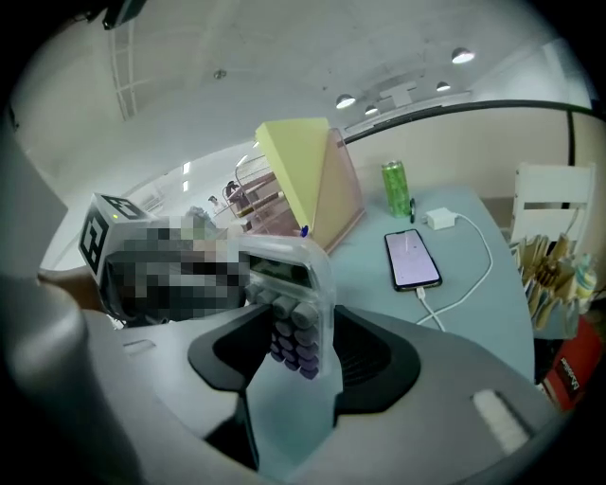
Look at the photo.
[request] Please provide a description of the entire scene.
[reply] A fisheye view shows a bright indoor space with a pale blue table, on which rest a phone connected to a white charging cable, a green can, and a yellow folder-like object in a holder. In the foreground, a calculator with a grey and purple keypad is positioned between two black gripper fingers. A white chair and a collection of assorted items stand to the right, and part of the image on the left is pixelated.
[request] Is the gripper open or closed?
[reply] The gripper is partly closed, with its fingers around an object.
[request] What's the length of the vector from the green can seen at <396, 189> to the phone seen at <412, 259>? Roughly is fine.
[reply] It's about 19 cm.
[request] Do you think the phone seen at <412, 259> or the green can seen at <396, 189> is closer to the camera?
[reply] The phone sits closer.
[request] I'm wondering how far the spot at pixel <221, 126> is from the spot at pixel <267, 116>. Roughly is fine.
[reply] I get 114 cm.
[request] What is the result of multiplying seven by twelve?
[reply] The result is eighty-four.
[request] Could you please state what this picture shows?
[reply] The picture shows a wrist-mounted or hand-held gripper's view of a calculator between its black fingers, above a pale blue table with various everyday objects.
[request] What's the depth to the spot at pixel <267, 116>? Roughly is fine.
[reply] 273 cm from the camera.
